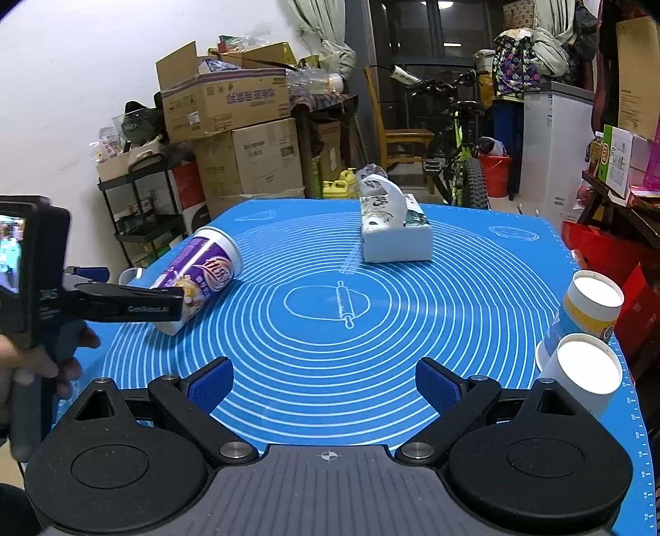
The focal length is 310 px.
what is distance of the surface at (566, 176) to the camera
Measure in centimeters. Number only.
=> 93.4
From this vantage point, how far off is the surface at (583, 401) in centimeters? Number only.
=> 10.9
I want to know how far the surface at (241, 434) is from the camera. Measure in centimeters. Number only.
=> 19.3
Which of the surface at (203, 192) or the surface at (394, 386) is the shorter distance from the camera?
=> surface at (394, 386)
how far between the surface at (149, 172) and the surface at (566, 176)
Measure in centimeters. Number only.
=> 161.8
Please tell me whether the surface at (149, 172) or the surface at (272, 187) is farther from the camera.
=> surface at (272, 187)
